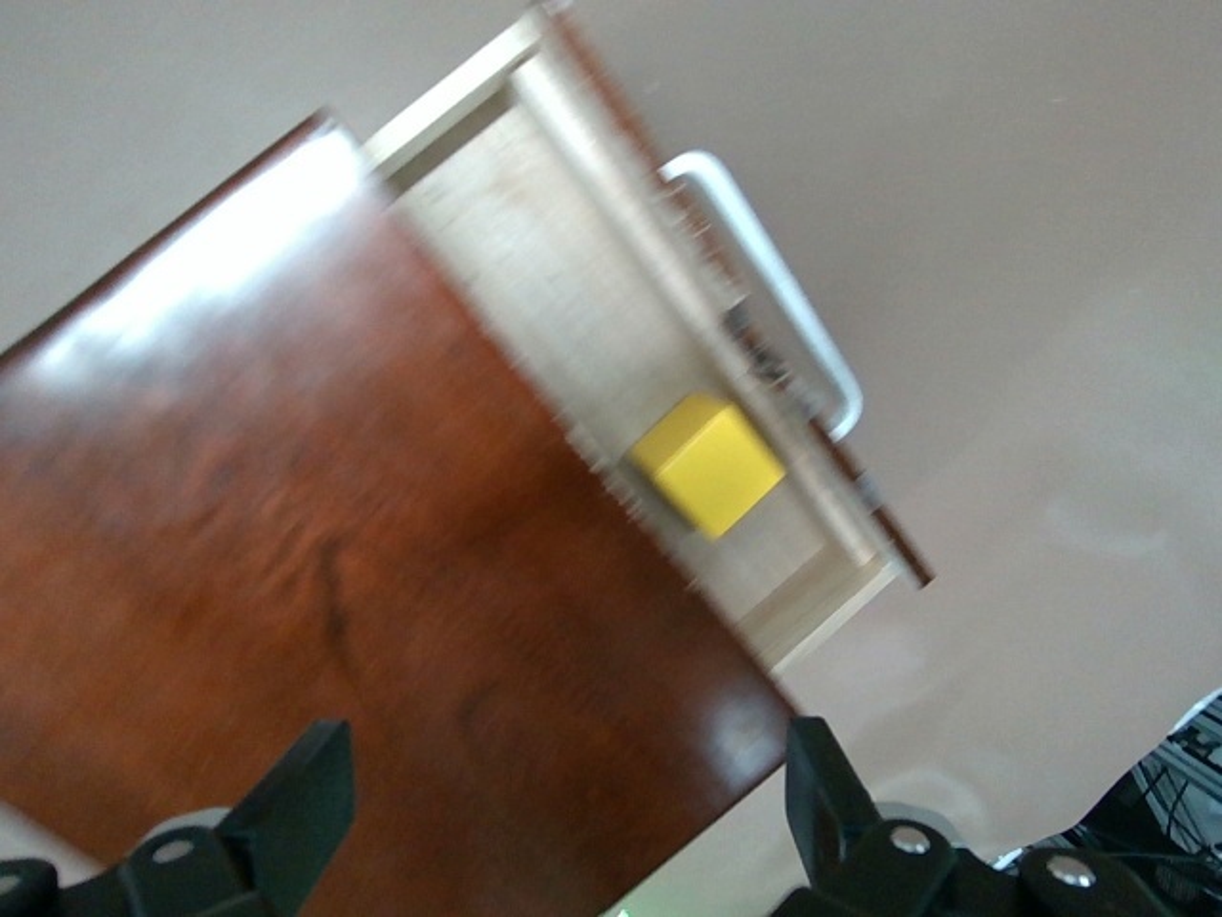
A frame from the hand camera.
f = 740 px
Give your best guess for how wide the yellow block at <701, 453> is. In cm, please. Just the number. -> 6.2
Distance from the handle at <816, 339> to the yellow block at <701, 453> (cm)? Just the number. -> 9.4
